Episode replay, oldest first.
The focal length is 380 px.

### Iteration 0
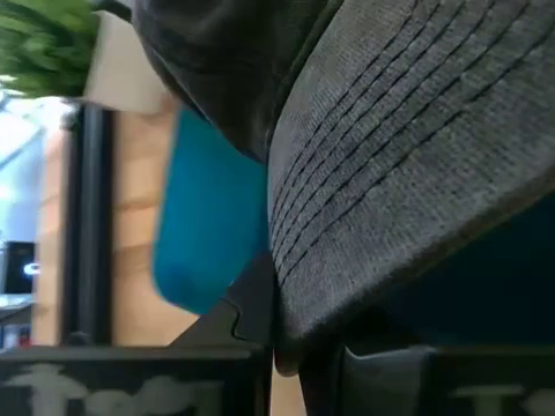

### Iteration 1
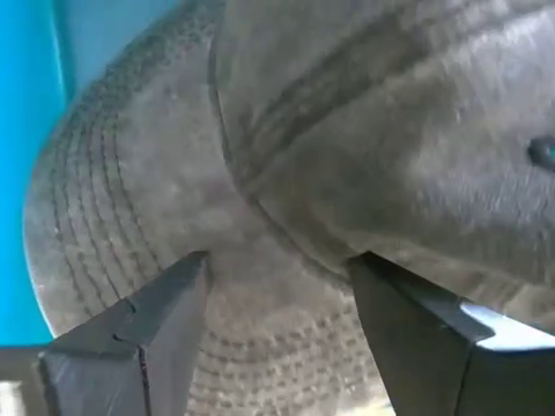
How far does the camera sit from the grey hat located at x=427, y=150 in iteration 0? The depth is 6.7 cm.
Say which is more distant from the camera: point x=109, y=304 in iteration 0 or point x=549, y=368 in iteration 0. point x=109, y=304 in iteration 0
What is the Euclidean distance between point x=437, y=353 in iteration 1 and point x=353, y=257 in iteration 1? Close to 4.1 cm.
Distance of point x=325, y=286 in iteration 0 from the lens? 7.3 cm from the camera.
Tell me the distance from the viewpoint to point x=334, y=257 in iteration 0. Depth: 7.5 cm.
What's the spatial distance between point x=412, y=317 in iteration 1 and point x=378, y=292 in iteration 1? approx 1.4 cm
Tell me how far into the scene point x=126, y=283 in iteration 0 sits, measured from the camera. Depth: 35.7 cm.
